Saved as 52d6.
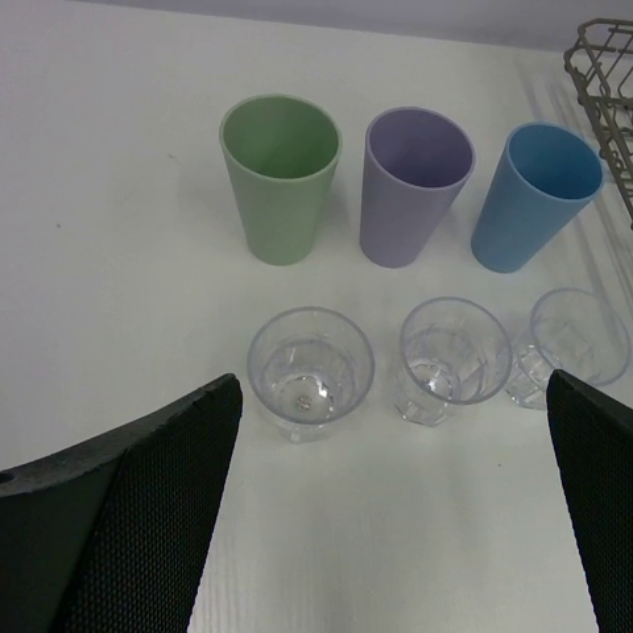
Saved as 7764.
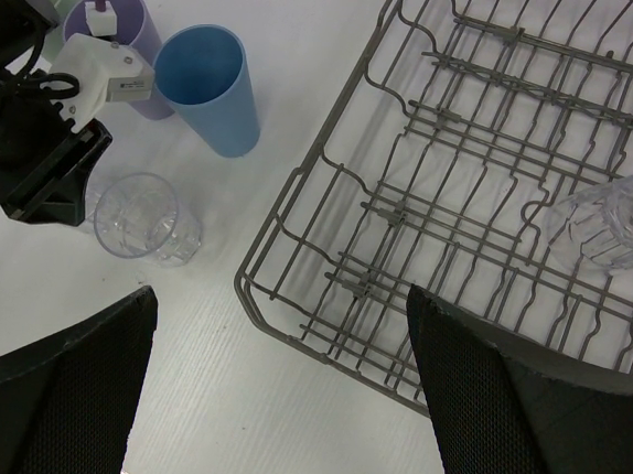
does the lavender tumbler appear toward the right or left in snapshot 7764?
left

